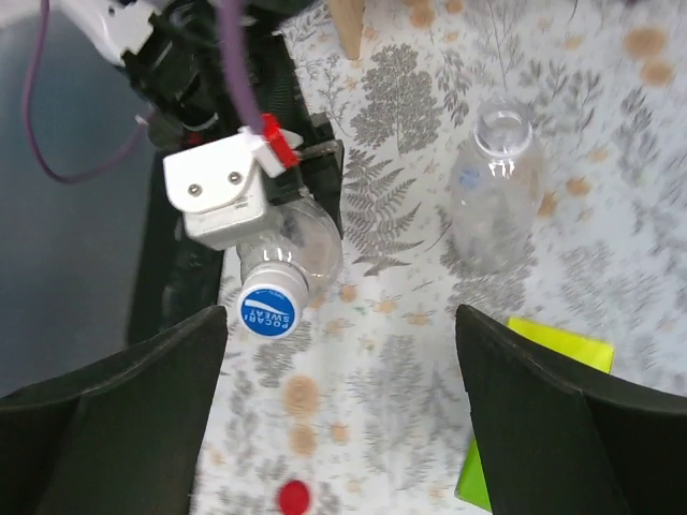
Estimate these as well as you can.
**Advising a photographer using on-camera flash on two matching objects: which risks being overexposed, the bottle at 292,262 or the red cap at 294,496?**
the bottle

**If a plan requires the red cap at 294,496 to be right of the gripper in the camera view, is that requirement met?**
no

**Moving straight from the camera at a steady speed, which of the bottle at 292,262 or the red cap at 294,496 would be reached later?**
the red cap

